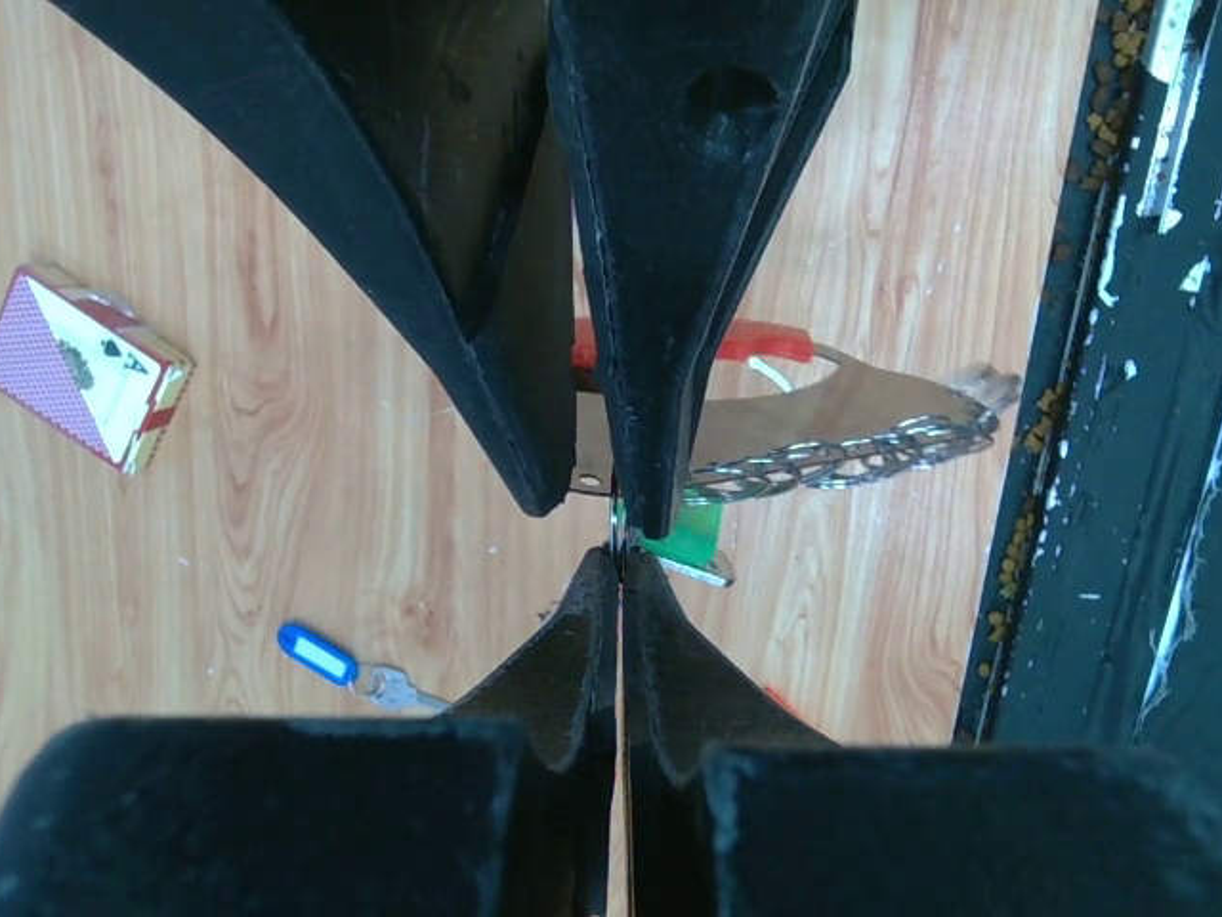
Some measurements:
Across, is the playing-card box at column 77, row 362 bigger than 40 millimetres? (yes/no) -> Yes.
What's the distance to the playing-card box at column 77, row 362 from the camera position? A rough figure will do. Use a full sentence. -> Seen from the camera, the playing-card box at column 77, row 362 lies at a depth of 40 centimetres.
